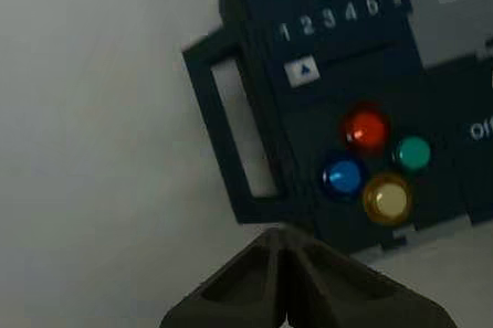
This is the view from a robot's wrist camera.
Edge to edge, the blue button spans 1.0 in.
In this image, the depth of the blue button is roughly 12.0 in.
